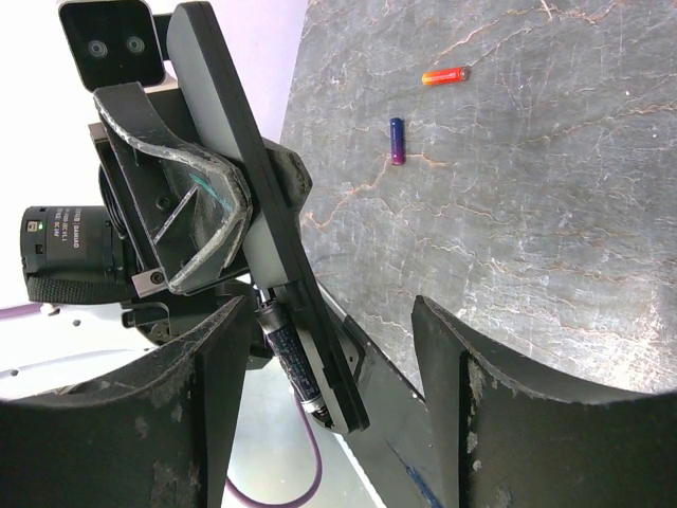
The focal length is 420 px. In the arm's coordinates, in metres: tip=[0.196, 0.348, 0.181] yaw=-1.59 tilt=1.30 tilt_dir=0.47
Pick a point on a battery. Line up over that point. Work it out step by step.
Battery: pixel (278, 328)
Spot straight below the gripper: (330, 305)
Gap right in the picture ≈ -0.008 m
Gap up in the picture ≈ -0.008 m
Picture right, in the arm's axes = (cos(yaw), sin(yaw)) = (cos(-1.59), sin(-1.59)) = (-0.019, -1.000)
Picture up, in the arm's axes = (-sin(yaw), cos(yaw)) = (1.000, -0.019)
Move = gap right × picture right + gap up × picture up = -0.008 × (-0.019, -1.000) + (-0.008) × (1.000, -0.019) = (-0.008, 0.008) m
Goal = tip + move = (0.196, 0.348) + (-0.008, 0.008) = (0.188, 0.356) m
Length of the move = √((-0.008)² + 0.008²) = 0.011 m
Lined up to begin with (within 0.02 m)? 0.011 < 0.02, so yes
